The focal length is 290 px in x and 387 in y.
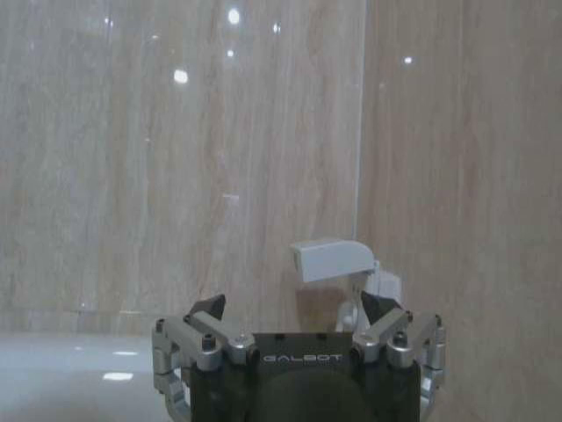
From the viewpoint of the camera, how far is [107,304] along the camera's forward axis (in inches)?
17.03

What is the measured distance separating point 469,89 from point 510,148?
0.084 meters

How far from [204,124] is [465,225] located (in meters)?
0.397

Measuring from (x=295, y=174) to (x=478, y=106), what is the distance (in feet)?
0.874

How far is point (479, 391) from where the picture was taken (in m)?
0.314

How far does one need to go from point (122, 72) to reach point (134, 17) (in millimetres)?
78

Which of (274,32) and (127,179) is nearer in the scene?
(127,179)

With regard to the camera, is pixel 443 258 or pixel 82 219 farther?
pixel 82 219

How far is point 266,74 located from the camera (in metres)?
0.504

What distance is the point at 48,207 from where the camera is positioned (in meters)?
0.421

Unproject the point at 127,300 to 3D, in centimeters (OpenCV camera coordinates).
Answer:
(-24.5, 9.6, 43.6)

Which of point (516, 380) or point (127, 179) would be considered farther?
point (127, 179)

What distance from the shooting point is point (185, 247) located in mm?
448

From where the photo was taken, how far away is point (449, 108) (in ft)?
1.226

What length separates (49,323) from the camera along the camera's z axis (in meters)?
0.421

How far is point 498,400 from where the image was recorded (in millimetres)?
295

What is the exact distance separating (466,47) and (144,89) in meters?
0.473

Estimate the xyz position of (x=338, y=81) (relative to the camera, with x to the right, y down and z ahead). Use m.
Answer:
(0.098, -0.190, 0.529)

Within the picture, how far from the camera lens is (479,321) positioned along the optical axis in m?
0.316

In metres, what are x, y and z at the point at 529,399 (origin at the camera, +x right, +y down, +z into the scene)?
(0.228, 0.128, 0.267)

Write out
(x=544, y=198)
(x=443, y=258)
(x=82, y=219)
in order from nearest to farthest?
(x=544, y=198)
(x=443, y=258)
(x=82, y=219)

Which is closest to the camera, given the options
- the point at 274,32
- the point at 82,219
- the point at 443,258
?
the point at 443,258

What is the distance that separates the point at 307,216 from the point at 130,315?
30.6 centimetres
